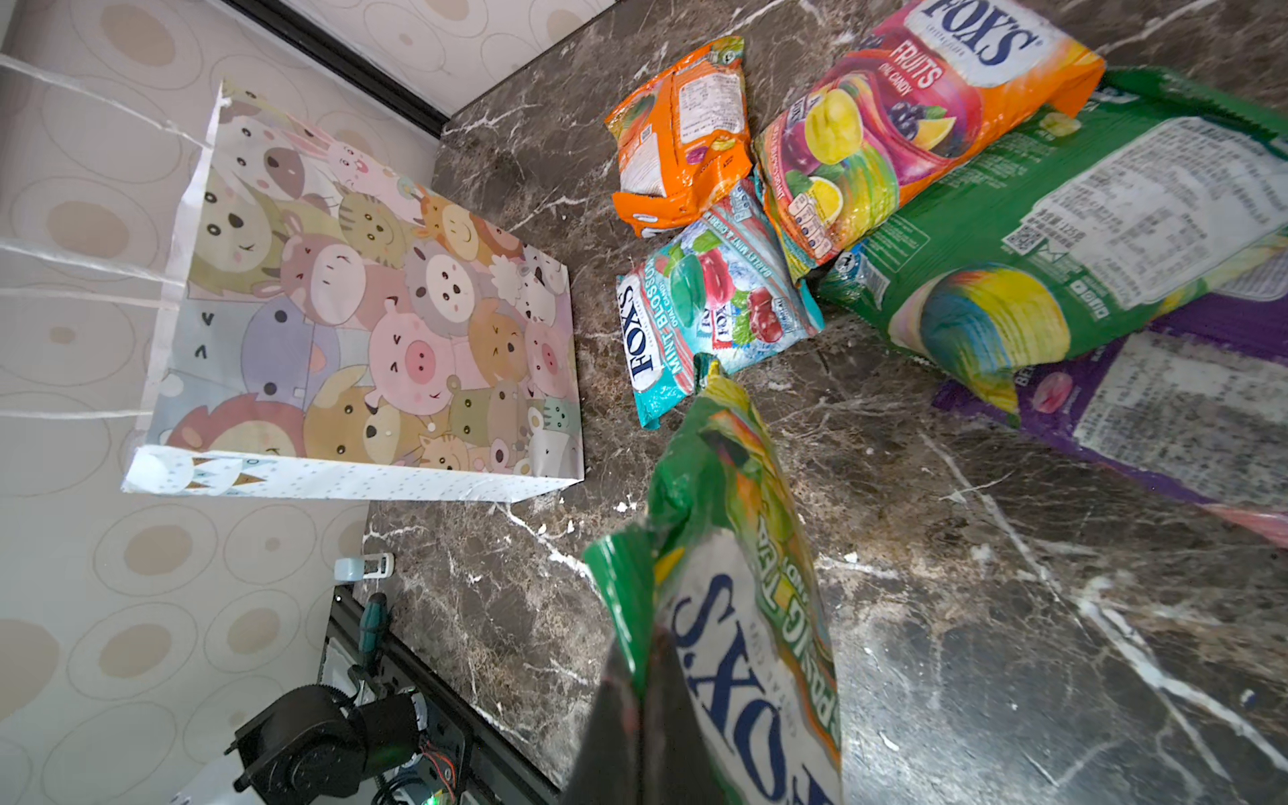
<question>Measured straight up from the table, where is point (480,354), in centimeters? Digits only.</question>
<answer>11.1</answer>
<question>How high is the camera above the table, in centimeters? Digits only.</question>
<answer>28.8</answer>
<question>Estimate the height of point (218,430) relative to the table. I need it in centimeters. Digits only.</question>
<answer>24.8</answer>
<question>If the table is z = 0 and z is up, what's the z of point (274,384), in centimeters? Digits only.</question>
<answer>23.0</answer>
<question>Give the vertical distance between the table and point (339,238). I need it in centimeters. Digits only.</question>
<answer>21.1</answer>
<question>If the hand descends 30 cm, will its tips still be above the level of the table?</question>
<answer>No.</answer>
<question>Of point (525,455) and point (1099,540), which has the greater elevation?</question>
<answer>point (525,455)</answer>
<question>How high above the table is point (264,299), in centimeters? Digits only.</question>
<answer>24.1</answer>
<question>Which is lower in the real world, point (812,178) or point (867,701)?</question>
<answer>point (867,701)</answer>
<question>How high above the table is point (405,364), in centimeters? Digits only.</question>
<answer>16.6</answer>
